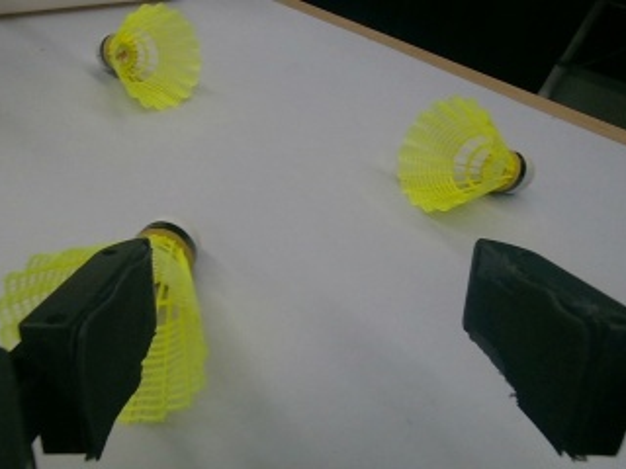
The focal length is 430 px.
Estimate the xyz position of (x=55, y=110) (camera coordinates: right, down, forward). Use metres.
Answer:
(-0.166, -0.081, 0.259)

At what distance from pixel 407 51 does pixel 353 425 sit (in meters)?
0.473

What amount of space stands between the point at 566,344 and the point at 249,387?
113mm

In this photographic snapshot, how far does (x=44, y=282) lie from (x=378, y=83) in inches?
13.29

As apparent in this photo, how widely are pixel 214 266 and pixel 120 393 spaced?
0.121 m

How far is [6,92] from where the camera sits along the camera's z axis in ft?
0.864

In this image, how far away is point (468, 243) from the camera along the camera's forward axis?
24.3 centimetres

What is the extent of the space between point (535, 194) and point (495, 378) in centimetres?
15.9

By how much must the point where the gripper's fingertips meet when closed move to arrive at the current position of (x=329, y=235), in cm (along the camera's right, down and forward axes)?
(1.0, -0.6, 11.2)

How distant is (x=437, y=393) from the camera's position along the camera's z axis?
0.561ft

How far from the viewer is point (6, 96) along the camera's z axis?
10.27 inches

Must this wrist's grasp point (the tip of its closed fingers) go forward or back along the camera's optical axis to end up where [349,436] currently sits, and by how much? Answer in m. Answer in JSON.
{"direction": "forward", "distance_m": 0.038}

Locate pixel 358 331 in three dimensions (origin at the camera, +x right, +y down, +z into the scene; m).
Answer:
(0.019, 0.041, 0.184)

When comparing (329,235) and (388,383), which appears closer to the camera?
(388,383)

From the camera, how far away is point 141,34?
0.274 meters

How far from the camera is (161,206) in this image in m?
0.214

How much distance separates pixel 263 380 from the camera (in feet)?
0.519

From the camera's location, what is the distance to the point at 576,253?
0.258 metres

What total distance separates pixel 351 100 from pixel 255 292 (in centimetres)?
21.5

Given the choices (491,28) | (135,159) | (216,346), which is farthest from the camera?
(491,28)

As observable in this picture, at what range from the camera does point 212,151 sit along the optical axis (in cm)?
25.9

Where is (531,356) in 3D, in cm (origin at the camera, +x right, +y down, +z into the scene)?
(3.8, 2.1, 7.8)

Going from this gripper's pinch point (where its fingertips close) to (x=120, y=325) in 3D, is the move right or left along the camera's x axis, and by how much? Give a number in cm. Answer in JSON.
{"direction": "left", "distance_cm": 3.3}

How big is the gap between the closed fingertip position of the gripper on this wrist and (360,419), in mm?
77

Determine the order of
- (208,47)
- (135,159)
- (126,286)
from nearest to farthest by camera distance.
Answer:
1. (126,286)
2. (135,159)
3. (208,47)

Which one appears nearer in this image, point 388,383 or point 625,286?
point 388,383
